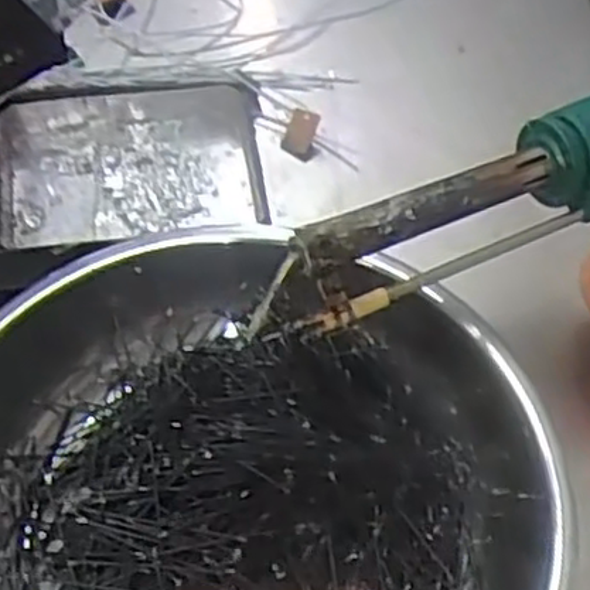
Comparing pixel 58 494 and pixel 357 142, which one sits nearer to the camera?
pixel 58 494

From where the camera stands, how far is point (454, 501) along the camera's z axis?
290mm

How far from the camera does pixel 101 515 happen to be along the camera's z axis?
11.08 inches

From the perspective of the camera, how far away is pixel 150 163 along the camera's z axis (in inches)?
14.40

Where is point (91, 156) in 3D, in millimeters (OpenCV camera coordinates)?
(-78, -53, 368)

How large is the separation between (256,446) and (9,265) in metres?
0.109

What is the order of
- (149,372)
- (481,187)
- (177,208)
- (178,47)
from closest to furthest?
(481,187), (149,372), (177,208), (178,47)

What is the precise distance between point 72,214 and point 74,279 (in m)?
0.053

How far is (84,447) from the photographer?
303mm

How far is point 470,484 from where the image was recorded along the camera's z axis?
0.965 feet

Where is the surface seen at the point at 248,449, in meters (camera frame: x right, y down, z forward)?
(-0.015, 0.048, 0.288)

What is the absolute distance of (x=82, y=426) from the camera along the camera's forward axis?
0.307 meters

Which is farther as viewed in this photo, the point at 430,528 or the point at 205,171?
the point at 205,171

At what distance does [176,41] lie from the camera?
41.6 cm

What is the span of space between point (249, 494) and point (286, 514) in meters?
0.013

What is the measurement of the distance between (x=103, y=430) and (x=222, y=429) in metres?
0.040

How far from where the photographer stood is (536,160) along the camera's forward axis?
27.6cm

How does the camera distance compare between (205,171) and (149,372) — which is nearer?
(149,372)

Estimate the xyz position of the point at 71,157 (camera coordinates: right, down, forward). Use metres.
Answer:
(-0.085, -0.052, 0.368)

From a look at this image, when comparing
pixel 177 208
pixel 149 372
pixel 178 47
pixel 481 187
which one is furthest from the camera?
pixel 178 47

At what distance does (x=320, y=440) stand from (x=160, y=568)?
6.2 cm

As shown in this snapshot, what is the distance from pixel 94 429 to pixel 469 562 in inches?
5.02

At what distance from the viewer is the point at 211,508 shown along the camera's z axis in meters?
0.280
